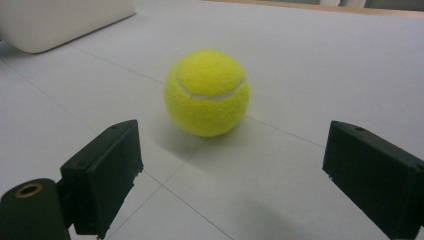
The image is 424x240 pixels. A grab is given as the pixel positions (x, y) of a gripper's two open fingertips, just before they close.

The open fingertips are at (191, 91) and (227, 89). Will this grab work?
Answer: No

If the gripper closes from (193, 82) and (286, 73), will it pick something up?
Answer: No

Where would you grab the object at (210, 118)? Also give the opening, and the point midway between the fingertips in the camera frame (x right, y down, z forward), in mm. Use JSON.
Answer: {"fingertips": [[157, 105], [258, 92]], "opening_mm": 77, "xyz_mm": [-3, -16, 165]}

